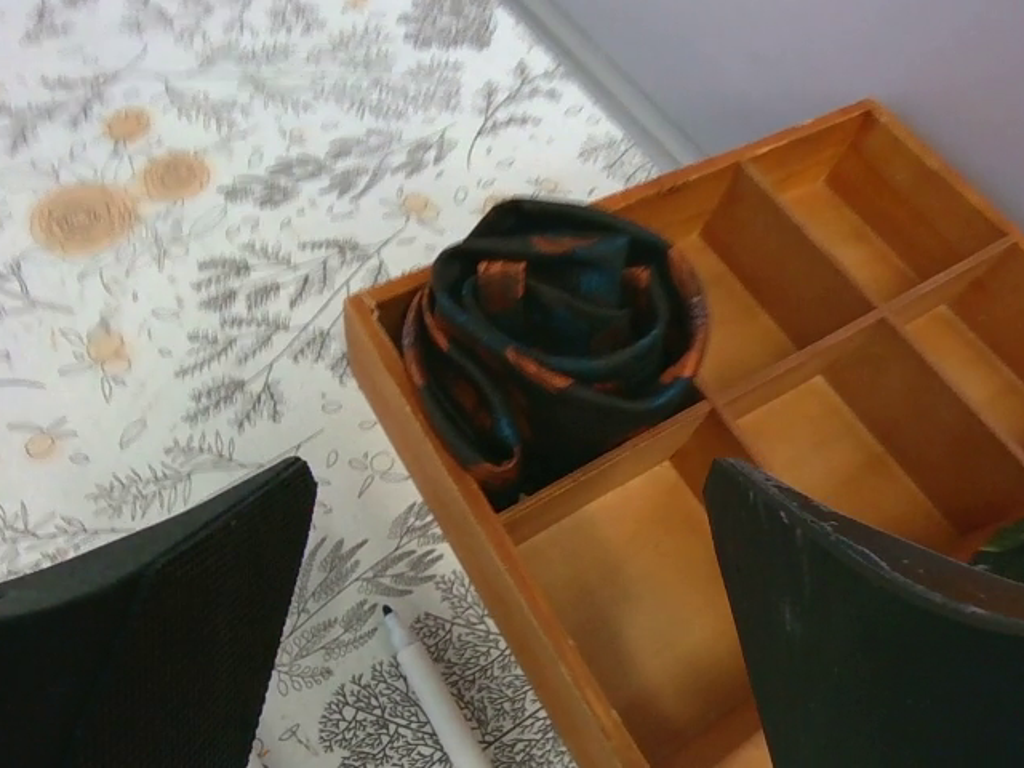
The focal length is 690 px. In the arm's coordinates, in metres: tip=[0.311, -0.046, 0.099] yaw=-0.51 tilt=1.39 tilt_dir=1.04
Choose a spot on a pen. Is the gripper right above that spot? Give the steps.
Pen: at (434, 696)
Going straight down, the gripper lands at: (489, 543)
Error right in the picture: about -0.012 m
Error up in the picture: about -0.034 m
Picture right, in the arm's axes = (cos(yaw), sin(yaw)) = (cos(-0.51), sin(-0.51)) = (0.873, -0.488)
Picture up, in the arm's axes = (-sin(yaw), cos(yaw)) = (0.488, 0.873)
Move = error right * picture right + error up * picture up = -0.012 * (0.873, -0.488) + (-0.034) * (0.488, 0.873) = (-0.027, -0.024) m
Goal = tip + move = (0.311, -0.046) + (-0.027, -0.024) = (0.284, -0.070) m
Distance to move = sqrt((-0.027)^2 + (-0.024)^2) = 0.036 m
Lined up (within 0.02 m)? 0.036 >= 0.02, so no
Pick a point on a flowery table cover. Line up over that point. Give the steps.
Flowery table cover: at (136, 172)
Going straight down, the gripper lands at: (489, 543)
Error right in the picture: about -0.151 m
Error up in the picture: about 0.171 m
Picture right, in the arm's axes = (cos(yaw), sin(yaw)) = (cos(-0.51), sin(-0.51)) = (0.873, -0.488)
Picture up, in the arm's axes = (-sin(yaw), cos(yaw)) = (0.488, 0.873)
Move = error right * picture right + error up * picture up = -0.151 * (0.873, -0.488) + 0.171 * (0.488, 0.873) = (-0.048, 0.223) m
Goal = tip + move = (0.311, -0.046) + (-0.048, 0.223) = (0.263, 0.177) m
Distance to move = sqrt((-0.048)^2 + 0.223^2) = 0.228 m
Lined up already (within 0.02 m)? 0.228 >= 0.02, so no
